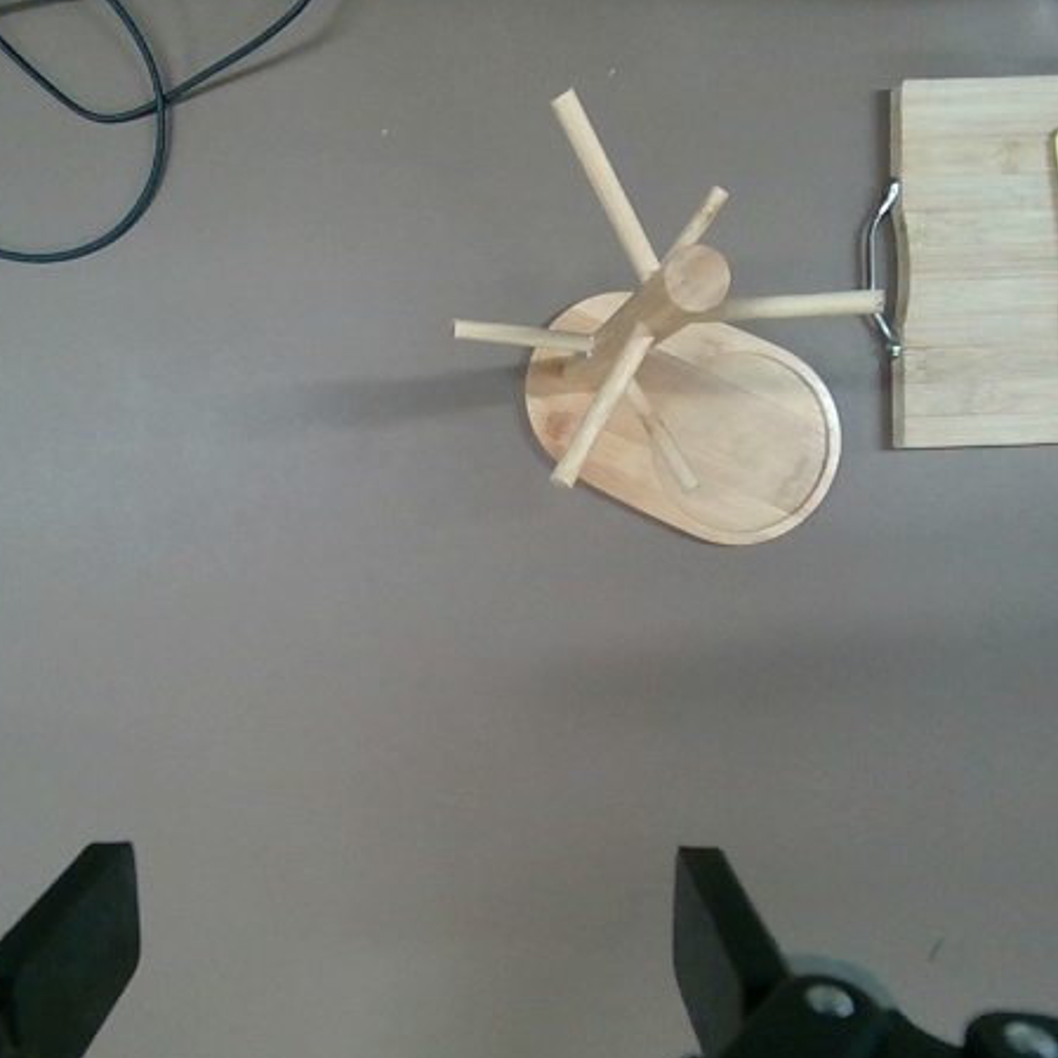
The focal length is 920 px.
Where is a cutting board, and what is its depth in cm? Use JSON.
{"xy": [990, 373], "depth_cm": 60.5}
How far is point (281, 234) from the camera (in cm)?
60.5
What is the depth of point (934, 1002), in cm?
65.4
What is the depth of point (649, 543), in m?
0.626
